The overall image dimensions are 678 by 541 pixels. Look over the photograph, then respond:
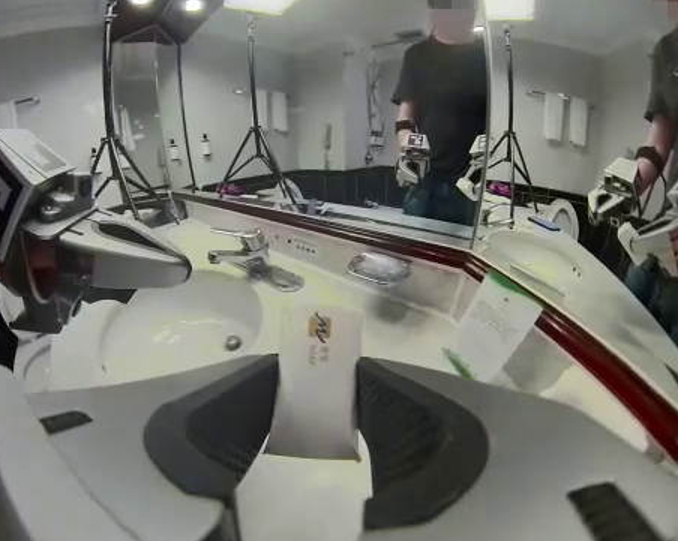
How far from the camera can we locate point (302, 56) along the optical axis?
1.57 metres

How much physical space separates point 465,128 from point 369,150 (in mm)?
1714

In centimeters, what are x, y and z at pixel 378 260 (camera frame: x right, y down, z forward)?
(7.6, -1.9, 42.8)

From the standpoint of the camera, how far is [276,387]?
4.03 inches

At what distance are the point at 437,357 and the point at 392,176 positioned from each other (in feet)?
8.44

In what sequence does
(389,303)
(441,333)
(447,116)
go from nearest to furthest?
(441,333) → (389,303) → (447,116)

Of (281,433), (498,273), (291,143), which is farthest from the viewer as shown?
(291,143)

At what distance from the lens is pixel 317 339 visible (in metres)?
0.10

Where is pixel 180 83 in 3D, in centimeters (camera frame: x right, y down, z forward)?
(-109.4, -127.8, 102.6)

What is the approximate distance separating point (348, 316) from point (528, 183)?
1.51m

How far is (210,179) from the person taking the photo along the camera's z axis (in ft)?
4.83

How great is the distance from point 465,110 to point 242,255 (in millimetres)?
942

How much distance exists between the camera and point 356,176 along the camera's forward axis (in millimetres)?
2196

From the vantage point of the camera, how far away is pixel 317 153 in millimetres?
2021

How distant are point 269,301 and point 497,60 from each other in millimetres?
2329

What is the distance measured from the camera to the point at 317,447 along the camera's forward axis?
9.6 cm

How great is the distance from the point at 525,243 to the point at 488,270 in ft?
2.02

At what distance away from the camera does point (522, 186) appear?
4.809 feet

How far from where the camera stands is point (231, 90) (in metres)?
1.32

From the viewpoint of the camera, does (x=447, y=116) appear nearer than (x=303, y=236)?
No

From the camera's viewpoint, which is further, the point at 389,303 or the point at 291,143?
the point at 291,143

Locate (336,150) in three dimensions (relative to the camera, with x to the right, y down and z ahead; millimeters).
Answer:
(-10, -1123, 1933)

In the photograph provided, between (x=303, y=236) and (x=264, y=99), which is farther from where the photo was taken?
(x=264, y=99)
